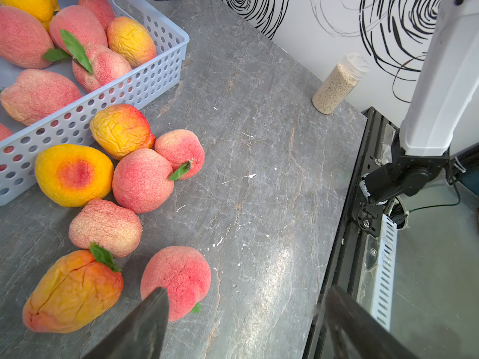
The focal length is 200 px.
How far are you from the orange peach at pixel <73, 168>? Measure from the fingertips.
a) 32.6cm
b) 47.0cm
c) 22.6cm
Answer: c
